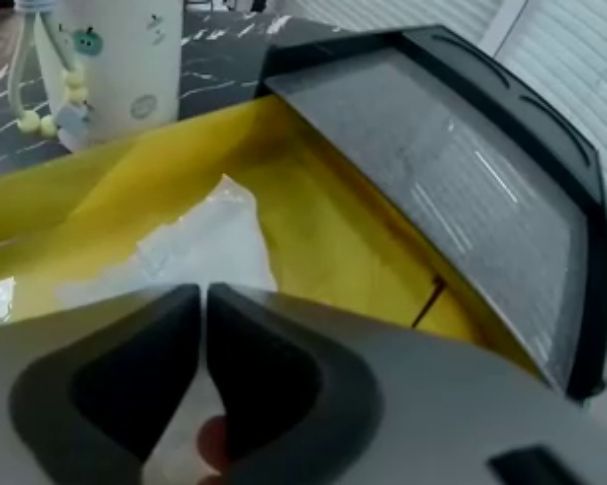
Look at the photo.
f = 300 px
For the spot at x=385, y=190 versus the spot at x=221, y=50, the deeper object is the spot at x=221, y=50.
Relative to the camera, the spot at x=113, y=101 sits at a depth of 10.2 cm.
Relative to the camera, the spot at x=97, y=30 sits at a depth of 7.2 cm.
The spot at x=462, y=142 sits 17.6 cm from the camera.
Along the camera's viewing axis, the spot at x=176, y=85 is 13.2 cm out.
The camera sees the spot at x=416, y=2 at a depth of 48.8 cm.
